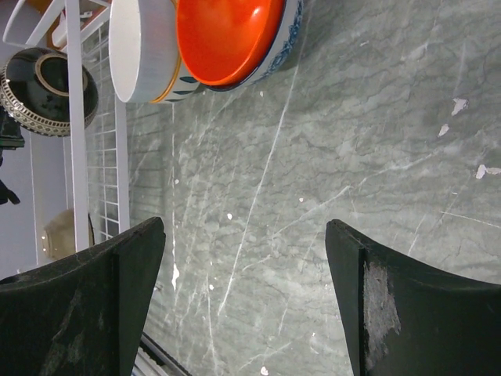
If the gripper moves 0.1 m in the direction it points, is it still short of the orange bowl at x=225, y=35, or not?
yes
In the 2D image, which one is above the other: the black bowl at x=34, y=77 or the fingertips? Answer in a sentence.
The black bowl at x=34, y=77 appears above the fingertips in the 2D image.
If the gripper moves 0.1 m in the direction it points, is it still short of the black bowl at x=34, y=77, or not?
yes
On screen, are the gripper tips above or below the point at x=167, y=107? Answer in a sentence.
The gripper tips appear below the point at x=167, y=107 in the picture.
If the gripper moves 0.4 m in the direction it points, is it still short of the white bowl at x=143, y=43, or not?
no
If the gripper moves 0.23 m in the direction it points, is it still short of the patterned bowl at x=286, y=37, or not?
no
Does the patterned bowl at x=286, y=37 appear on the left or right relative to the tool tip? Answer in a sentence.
In this image, the patterned bowl at x=286, y=37 sits on the gripper's right.
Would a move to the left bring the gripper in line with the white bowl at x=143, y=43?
yes
